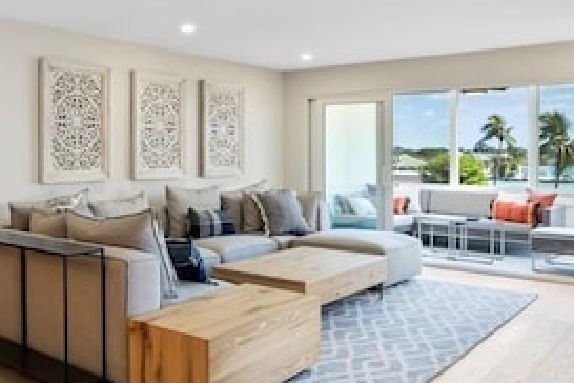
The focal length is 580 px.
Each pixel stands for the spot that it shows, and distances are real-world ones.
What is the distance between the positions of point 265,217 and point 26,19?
10.2ft

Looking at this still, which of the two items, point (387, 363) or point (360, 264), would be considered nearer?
point (387, 363)

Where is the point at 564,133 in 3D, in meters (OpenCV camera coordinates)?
(3.22, -0.75, 8.06)

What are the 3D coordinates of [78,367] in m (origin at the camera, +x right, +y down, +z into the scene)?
(-1.17, 0.98, 3.17)

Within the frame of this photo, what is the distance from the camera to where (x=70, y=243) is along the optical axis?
10.3 feet

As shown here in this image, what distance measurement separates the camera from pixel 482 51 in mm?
7118

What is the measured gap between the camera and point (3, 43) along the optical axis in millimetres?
4256

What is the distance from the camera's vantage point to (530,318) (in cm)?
514

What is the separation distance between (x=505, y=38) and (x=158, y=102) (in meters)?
3.49

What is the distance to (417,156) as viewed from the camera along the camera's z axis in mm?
8826

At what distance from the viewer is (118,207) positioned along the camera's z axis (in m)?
4.87

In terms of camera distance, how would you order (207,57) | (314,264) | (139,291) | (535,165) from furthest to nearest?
(535,165) → (207,57) → (314,264) → (139,291)

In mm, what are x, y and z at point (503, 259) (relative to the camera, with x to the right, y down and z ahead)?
(2404, 763, 7734)

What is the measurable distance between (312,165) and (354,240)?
250 cm

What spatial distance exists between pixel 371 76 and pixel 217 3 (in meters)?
3.73

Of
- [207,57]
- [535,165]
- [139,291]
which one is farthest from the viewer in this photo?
[535,165]

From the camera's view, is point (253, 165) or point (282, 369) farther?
point (253, 165)

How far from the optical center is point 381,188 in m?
7.76

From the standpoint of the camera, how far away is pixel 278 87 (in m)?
8.13

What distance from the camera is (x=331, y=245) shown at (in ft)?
19.0

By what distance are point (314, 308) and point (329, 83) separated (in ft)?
15.8

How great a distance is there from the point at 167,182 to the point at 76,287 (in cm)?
300

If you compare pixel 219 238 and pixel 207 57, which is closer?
pixel 219 238
